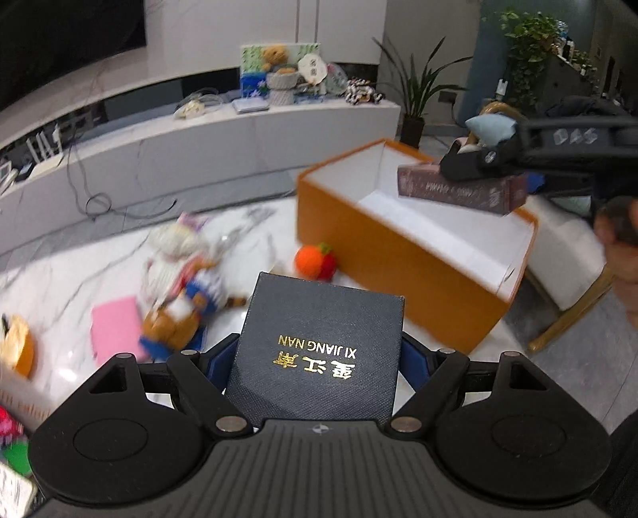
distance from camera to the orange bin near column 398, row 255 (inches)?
About 12.3 in
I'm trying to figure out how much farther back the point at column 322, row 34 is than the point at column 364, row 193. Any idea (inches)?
About 24.6 in
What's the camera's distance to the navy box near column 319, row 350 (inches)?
About 4.7 in
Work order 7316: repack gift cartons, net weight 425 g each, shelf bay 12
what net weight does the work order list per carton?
425 g
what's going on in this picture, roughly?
A black gripper holds a small dark box over a marble-look table with toys and an open orange box, while another gripper at the right holds a brownish box.
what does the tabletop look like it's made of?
It looks like white marble or a marble-look stone with grey veins.
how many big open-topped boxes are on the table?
just one
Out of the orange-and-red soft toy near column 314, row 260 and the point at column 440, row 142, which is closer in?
The orange-and-red soft toy near column 314, row 260
